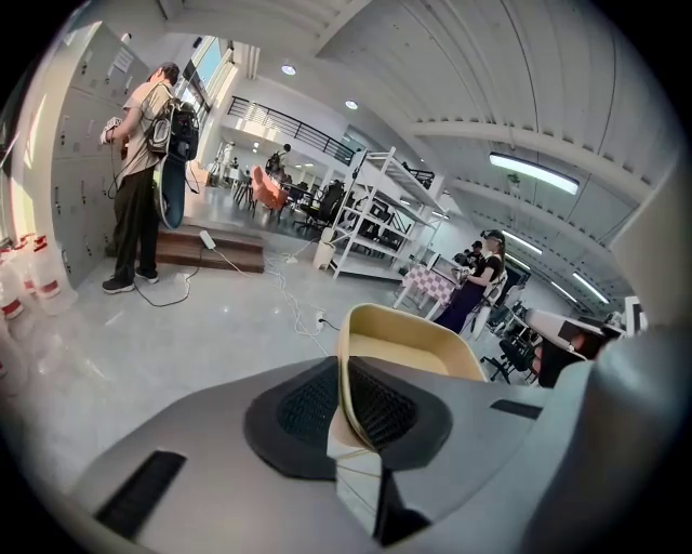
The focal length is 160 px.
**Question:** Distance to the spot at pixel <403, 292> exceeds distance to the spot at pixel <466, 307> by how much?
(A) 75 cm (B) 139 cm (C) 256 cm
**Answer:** A

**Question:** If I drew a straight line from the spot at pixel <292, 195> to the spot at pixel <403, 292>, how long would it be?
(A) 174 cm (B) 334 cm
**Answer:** B

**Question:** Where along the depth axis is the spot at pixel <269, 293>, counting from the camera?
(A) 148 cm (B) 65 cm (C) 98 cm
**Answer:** A

